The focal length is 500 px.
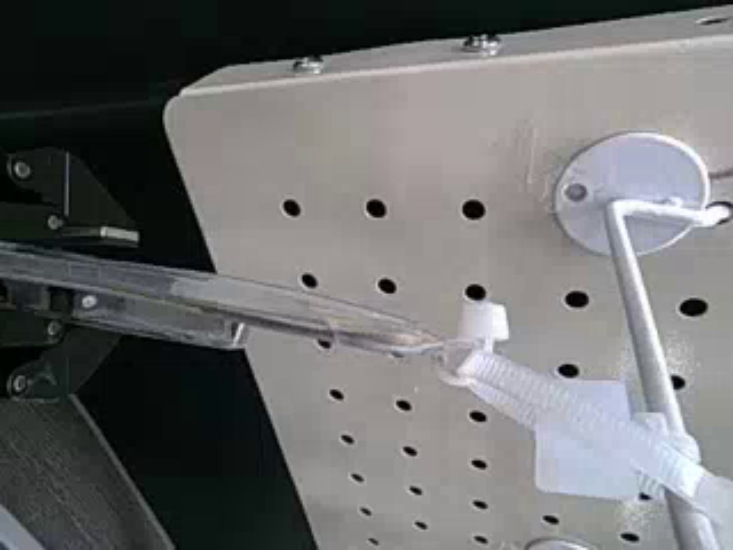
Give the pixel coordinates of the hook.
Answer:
[644, 310]

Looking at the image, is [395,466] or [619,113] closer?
[619,113]

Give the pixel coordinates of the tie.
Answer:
(585, 422)

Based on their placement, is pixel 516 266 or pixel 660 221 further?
pixel 516 266

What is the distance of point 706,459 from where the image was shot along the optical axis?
0.555ft

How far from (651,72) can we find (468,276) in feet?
0.231

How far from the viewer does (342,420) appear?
0.715 feet

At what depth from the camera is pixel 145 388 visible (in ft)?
1.199

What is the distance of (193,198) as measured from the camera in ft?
0.568

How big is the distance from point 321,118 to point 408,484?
0.558 ft

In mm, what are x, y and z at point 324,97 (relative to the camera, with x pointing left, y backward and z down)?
(12, -139, -50)

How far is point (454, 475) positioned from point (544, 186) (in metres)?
0.137

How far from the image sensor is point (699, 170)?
0.388 feet

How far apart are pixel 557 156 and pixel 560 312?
0.050 meters

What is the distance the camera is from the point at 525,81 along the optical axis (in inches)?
4.80

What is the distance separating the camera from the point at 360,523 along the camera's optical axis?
26.5cm

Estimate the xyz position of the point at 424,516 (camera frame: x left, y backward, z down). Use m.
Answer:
(-0.028, -0.242, 0.117)

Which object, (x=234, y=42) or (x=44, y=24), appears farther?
(x=44, y=24)

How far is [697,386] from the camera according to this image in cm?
15.4
